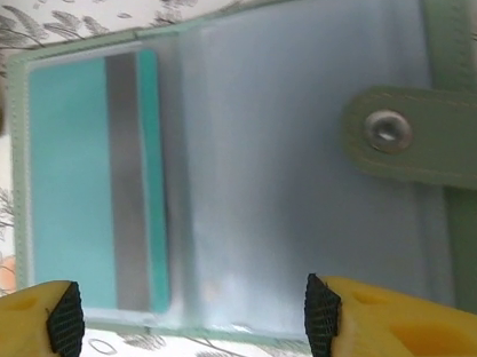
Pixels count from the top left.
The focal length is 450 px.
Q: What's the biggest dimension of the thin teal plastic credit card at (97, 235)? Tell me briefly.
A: Somewhere around 8.6 cm.
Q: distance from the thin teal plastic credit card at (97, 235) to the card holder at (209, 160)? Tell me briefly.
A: They're about 4.7 cm apart.
